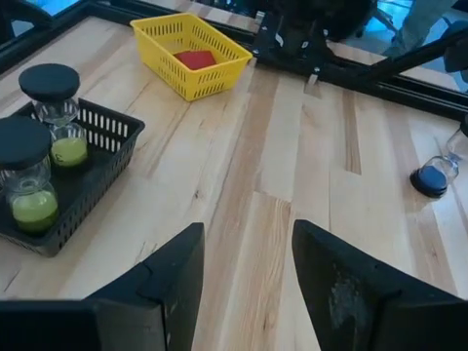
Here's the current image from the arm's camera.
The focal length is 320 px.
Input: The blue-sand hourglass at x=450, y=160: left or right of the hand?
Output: right
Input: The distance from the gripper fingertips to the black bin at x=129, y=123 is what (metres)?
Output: 0.246 metres
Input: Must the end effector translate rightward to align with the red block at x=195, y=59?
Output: no
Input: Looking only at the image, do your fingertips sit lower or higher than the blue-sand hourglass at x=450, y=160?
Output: lower
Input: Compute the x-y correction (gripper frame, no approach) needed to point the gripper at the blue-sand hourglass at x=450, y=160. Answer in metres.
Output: 0.261 metres right, 0.052 metres down
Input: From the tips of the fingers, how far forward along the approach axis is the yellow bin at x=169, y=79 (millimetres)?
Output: 375 millimetres
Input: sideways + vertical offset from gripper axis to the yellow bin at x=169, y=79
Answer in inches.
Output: 3.5 inches left, 1.4 inches up
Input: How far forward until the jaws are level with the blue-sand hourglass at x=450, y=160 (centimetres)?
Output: 26.4 centimetres
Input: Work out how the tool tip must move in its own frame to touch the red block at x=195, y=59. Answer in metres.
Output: 0.053 metres left, 0.061 metres up, 0.403 metres forward
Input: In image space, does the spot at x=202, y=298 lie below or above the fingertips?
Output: below
